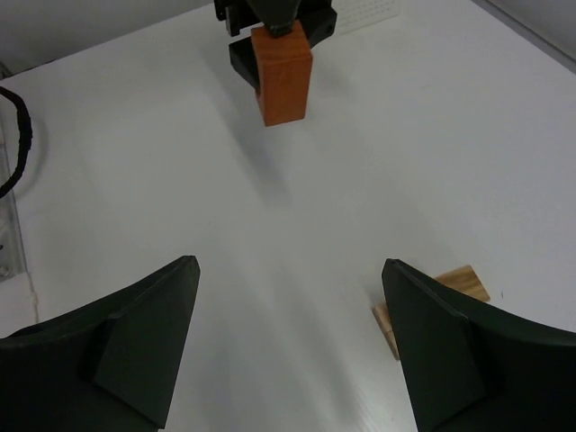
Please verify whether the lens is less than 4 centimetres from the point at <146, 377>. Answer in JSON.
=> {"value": false}
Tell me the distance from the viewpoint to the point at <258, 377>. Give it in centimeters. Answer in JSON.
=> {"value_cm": 30.7}
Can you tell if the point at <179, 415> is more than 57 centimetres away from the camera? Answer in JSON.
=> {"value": false}
